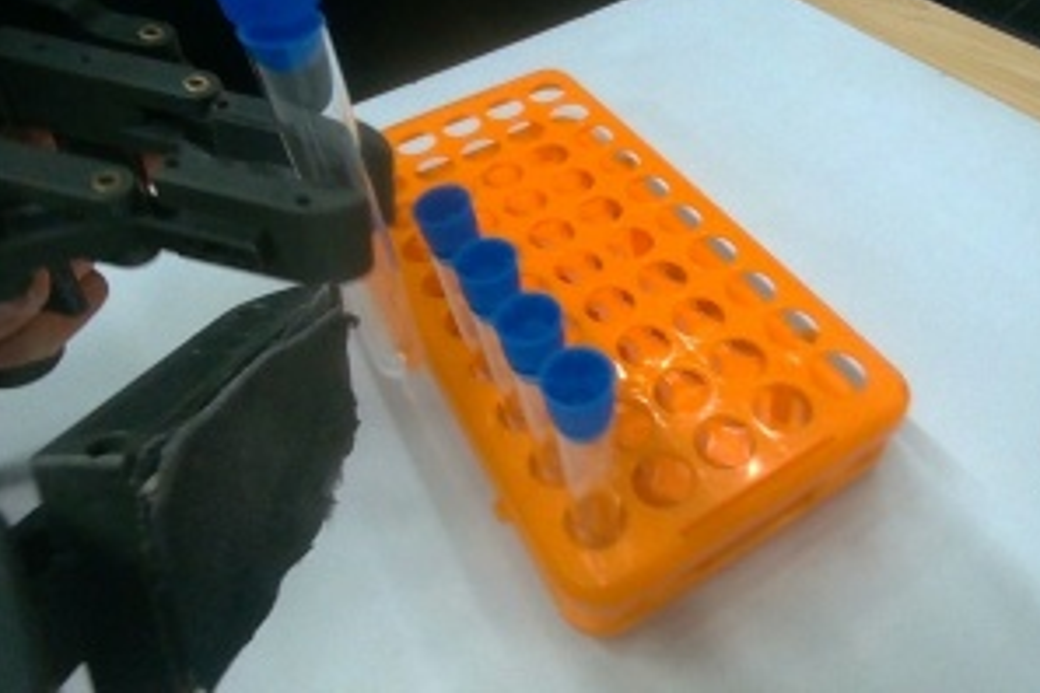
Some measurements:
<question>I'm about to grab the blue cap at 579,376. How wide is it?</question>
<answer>15 mm.</answer>
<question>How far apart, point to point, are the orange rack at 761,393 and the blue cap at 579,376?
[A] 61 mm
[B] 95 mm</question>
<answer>B</answer>
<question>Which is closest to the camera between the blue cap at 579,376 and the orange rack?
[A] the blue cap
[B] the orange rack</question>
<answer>A</answer>
